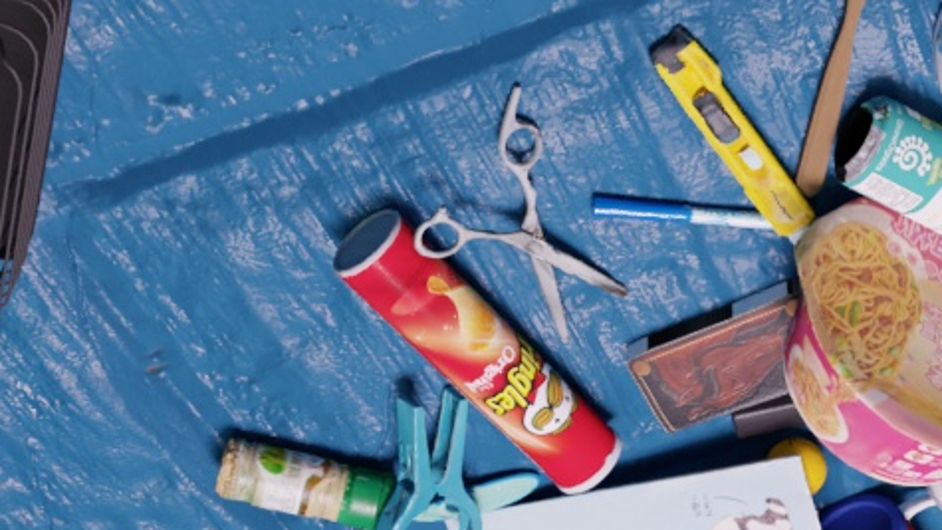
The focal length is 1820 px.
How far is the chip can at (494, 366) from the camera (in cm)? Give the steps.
Opposite edges: (352, 226), (603, 479)
Physical span across the line of sight ≈ 21.6 cm
Span in the image = √((603 − 352)² + (479 − 226)²) = 356 px
Distance from the camera = focal length × physical span ÷ span in the image = 1820 × 21.6 ÷ 356 = 110.4 cm
